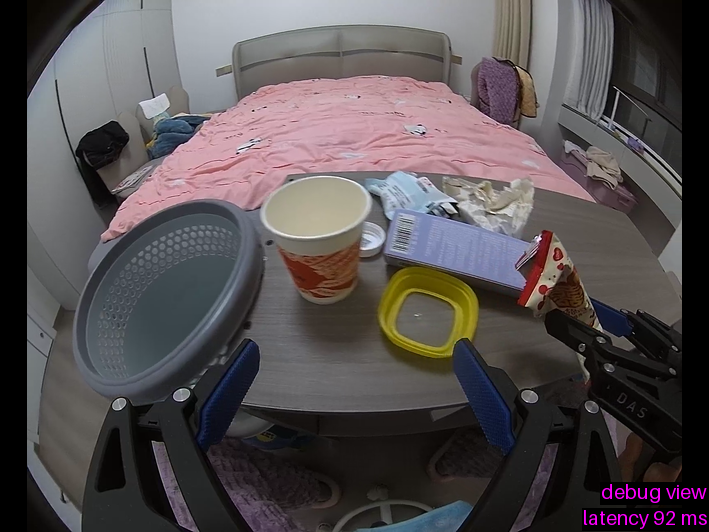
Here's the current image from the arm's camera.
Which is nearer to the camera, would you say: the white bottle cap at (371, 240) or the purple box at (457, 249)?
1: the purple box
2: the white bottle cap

1

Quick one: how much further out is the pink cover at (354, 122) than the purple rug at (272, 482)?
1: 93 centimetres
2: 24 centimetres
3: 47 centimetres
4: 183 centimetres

3

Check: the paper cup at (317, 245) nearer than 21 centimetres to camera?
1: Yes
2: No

1

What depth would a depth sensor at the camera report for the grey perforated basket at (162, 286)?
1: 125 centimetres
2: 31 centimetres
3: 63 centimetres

2

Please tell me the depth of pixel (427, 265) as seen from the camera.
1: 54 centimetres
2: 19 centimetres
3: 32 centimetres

2

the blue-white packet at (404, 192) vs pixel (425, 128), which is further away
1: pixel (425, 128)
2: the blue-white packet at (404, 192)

1

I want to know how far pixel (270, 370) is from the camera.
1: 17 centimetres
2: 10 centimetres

1

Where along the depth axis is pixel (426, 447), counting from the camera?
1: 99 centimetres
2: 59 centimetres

2

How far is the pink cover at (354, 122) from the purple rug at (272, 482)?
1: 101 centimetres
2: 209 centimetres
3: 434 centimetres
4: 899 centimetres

1

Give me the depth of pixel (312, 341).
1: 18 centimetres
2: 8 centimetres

1

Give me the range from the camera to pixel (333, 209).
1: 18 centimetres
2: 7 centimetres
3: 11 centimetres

1

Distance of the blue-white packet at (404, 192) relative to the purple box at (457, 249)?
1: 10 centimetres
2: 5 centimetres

1

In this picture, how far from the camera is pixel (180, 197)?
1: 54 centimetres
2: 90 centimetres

1

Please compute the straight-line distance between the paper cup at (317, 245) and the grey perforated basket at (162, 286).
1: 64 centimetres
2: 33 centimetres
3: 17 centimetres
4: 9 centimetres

2

